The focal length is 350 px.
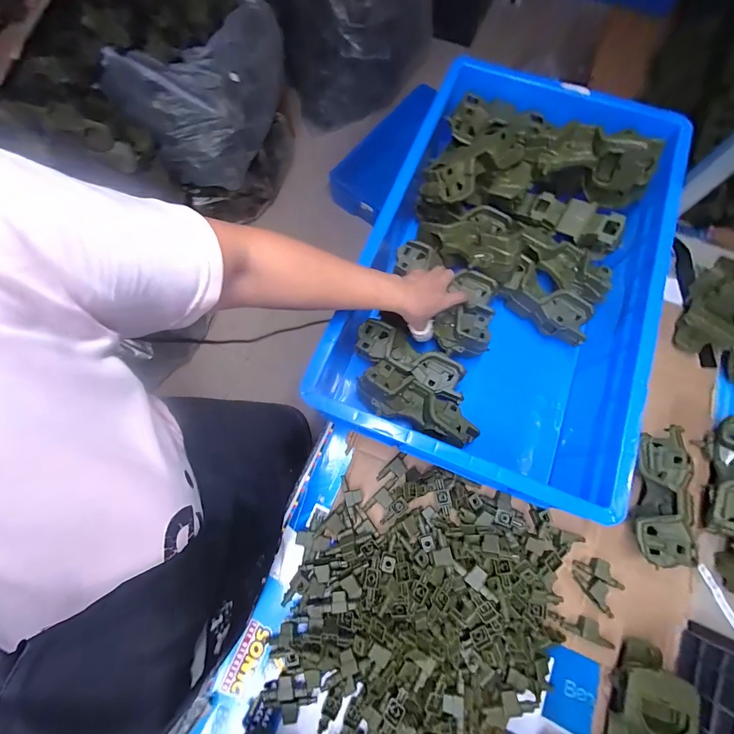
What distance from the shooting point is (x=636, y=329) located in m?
0.482

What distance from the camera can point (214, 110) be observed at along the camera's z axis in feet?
3.411

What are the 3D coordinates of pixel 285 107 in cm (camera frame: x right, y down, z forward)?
(-33.1, -105.7, 141.3)

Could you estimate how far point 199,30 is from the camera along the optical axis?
3.376ft

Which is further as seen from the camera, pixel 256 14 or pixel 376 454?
pixel 256 14

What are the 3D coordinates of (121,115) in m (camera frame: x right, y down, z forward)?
(-0.707, -0.726, 1.002)

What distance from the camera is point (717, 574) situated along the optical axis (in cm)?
50.5

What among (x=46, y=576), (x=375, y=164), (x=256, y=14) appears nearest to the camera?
(x=46, y=576)

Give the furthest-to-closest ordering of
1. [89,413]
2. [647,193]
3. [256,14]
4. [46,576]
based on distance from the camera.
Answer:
1. [256,14]
2. [647,193]
3. [89,413]
4. [46,576]

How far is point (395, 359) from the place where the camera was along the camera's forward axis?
0.527 meters

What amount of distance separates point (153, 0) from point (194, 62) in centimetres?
16.2

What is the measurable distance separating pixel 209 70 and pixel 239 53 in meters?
0.112

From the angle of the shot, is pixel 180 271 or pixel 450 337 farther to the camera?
pixel 450 337

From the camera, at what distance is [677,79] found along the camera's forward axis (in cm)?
129.9

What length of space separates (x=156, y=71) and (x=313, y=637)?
55.49 inches

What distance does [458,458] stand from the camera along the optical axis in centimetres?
40.5

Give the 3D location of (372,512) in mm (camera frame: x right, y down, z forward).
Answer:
(8, 216, 516)

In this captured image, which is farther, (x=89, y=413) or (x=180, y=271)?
(x=180, y=271)

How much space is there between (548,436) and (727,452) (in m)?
0.248

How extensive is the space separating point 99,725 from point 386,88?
1958 millimetres

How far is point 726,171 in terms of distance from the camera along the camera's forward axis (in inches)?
18.85

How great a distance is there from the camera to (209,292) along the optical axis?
0.268 m

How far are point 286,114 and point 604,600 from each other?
1789mm
